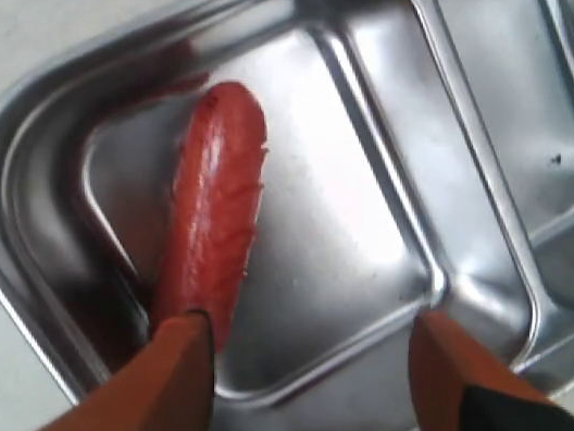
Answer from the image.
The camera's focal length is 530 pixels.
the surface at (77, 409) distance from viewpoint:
8 cm
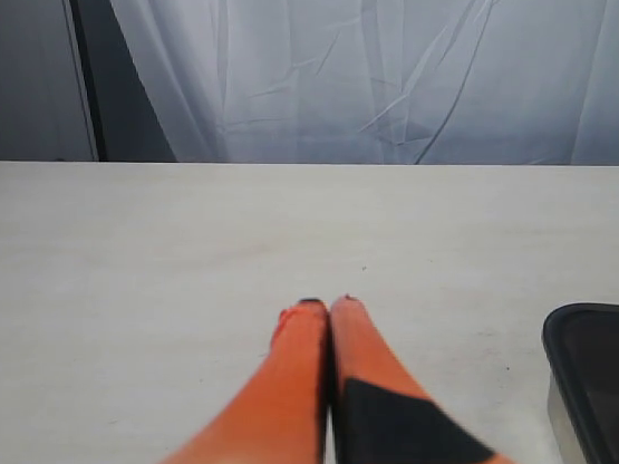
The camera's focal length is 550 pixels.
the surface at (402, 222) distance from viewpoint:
58 cm
